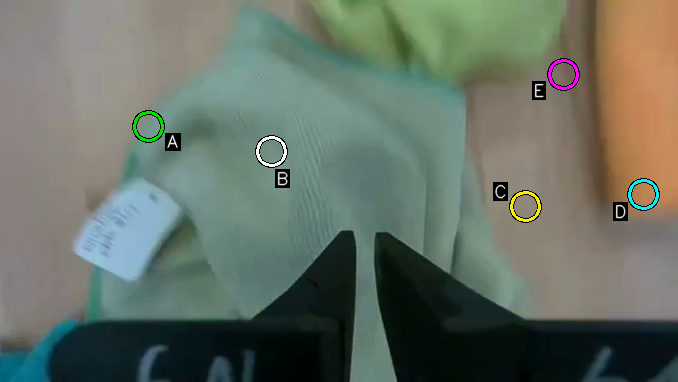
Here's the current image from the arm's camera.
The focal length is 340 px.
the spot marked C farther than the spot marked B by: 7.5 centimetres.
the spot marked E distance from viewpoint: 23.3 centimetres.
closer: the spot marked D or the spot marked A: The spot marked A.
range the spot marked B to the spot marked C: 17.5 centimetres.
